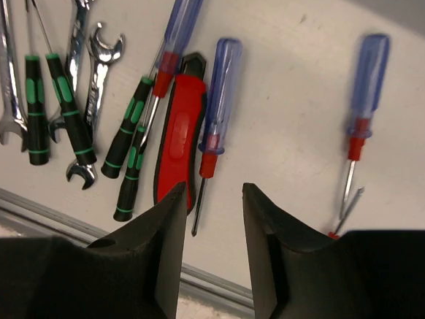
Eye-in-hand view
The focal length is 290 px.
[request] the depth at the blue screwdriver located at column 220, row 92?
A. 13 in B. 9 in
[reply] B
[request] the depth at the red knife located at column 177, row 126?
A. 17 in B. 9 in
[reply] B
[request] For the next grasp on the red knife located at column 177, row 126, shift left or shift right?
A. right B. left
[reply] B
